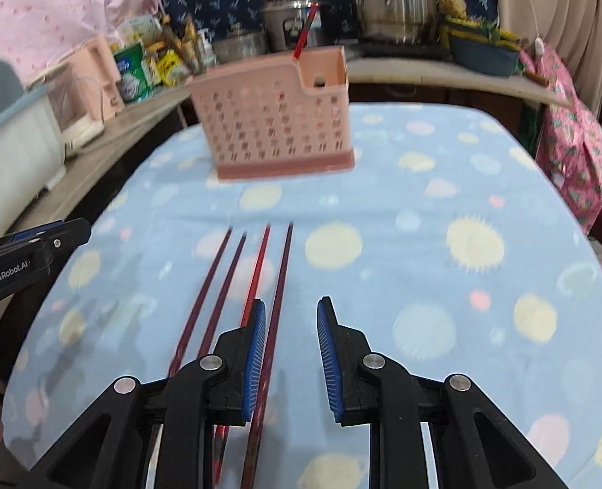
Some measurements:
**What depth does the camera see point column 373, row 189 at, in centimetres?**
Approximately 31.2 cm.

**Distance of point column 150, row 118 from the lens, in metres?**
Approximately 0.478 m.

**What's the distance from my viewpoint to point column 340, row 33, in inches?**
Approximately 37.6 in.

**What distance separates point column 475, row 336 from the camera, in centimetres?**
Approximately 17.9 cm.

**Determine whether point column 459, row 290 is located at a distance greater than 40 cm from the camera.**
Nope.

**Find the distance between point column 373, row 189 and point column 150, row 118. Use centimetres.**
Approximately 45.8 cm.

